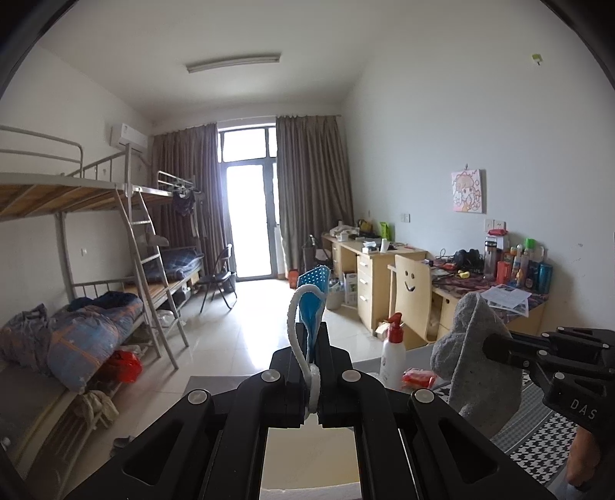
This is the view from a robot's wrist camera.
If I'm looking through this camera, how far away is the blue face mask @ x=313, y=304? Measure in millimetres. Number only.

105

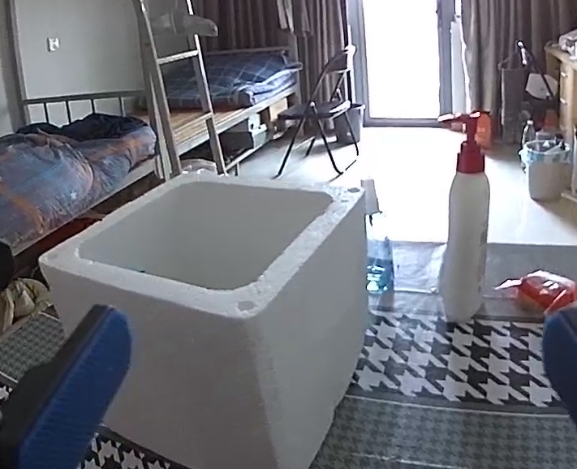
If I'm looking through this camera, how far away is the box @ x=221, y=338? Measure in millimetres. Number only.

242

